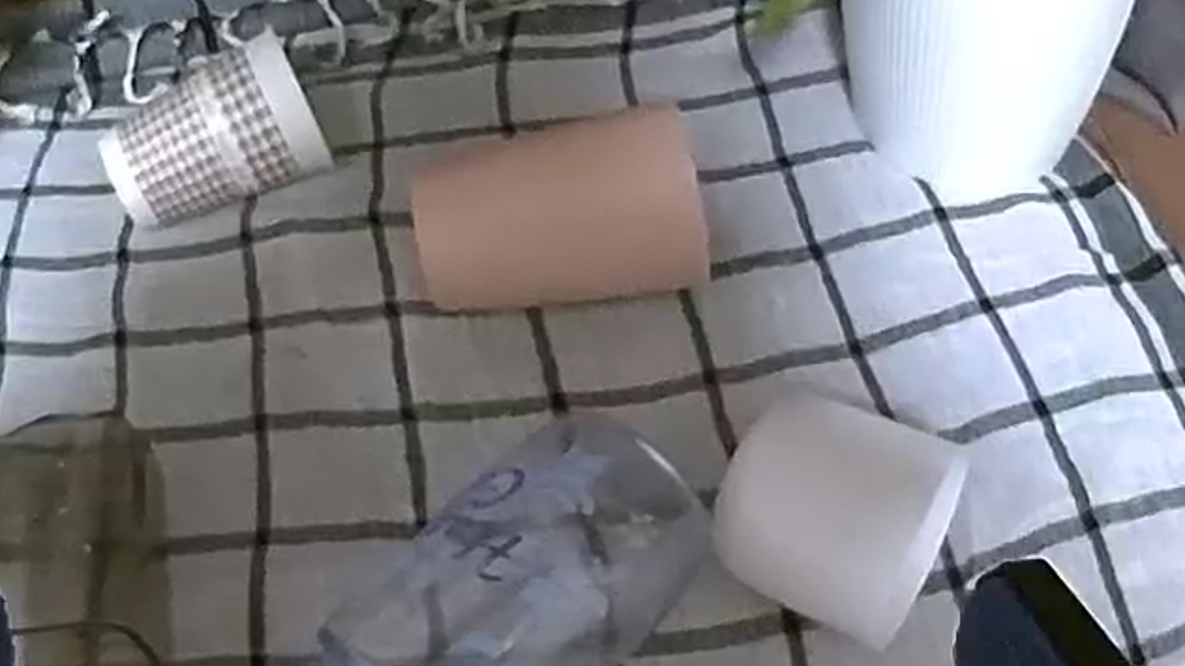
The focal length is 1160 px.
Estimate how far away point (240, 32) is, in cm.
58.8
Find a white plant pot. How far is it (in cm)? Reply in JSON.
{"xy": [992, 21], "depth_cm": 40.8}
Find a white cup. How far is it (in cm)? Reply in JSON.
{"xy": [840, 518], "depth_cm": 31.6}
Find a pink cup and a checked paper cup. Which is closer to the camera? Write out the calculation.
Pink cup: at (561, 203), depth ≈ 42.6 cm
Checked paper cup: at (210, 132), depth ≈ 49.0 cm
Depths: 42.6 < 49.0
Answer: pink cup
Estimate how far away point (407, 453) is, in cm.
41.9
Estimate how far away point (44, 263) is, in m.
0.52
